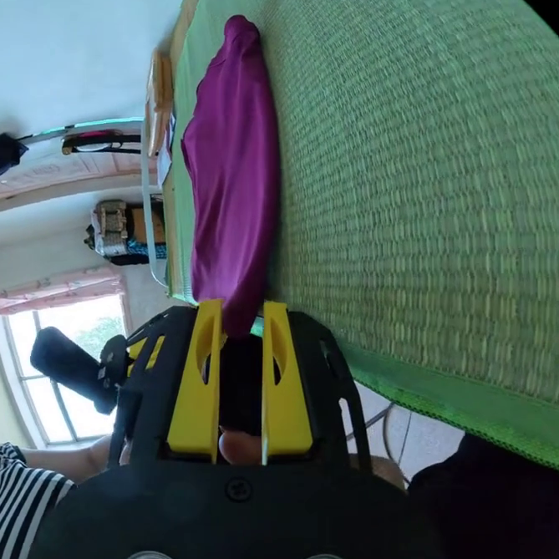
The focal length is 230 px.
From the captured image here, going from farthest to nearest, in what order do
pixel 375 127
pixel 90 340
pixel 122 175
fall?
pixel 90 340 > pixel 122 175 > pixel 375 127

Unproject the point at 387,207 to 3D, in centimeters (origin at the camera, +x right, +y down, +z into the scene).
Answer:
(6.1, -4.1, 12.4)

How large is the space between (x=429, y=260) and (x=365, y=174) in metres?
0.066

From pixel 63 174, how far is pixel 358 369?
2.854 m

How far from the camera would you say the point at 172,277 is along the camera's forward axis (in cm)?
110.6

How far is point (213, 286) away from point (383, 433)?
3.220ft

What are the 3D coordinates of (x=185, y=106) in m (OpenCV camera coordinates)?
(-0.270, -0.561, 0.601)

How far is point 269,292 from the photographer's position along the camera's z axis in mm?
245

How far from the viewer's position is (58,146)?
1105 mm

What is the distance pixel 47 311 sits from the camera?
270.7cm

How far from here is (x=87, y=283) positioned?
2.921 meters

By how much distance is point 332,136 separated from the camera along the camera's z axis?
0.157 meters

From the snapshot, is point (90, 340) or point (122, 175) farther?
point (90, 340)

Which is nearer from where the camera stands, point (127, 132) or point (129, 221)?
point (127, 132)

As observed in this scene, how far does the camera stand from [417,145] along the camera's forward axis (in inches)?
4.10

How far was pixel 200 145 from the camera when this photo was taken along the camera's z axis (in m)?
0.371

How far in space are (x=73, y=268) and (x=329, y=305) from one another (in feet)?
13.830

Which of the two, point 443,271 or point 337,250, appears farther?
point 337,250

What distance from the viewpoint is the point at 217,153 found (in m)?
0.344

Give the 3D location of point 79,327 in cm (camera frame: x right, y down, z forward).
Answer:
(-341.1, 72.9, 301.9)

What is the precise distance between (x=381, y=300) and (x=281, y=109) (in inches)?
8.07

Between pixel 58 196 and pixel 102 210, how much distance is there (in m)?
0.581

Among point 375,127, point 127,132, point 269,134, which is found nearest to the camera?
point 375,127
